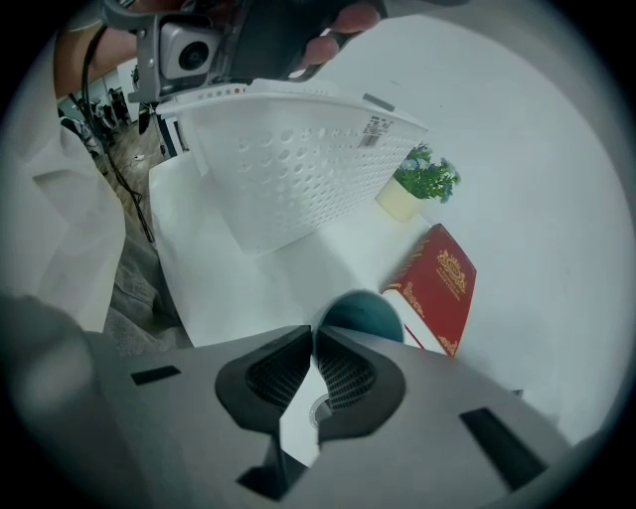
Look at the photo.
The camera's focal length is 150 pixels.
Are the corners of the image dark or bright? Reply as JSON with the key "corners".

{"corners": "dark"}

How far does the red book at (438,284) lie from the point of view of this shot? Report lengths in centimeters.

23.2

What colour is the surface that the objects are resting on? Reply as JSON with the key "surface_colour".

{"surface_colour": "white"}

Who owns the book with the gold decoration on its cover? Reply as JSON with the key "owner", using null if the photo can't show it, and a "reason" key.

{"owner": null, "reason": "The photo doesn't show who the book belongs to."}

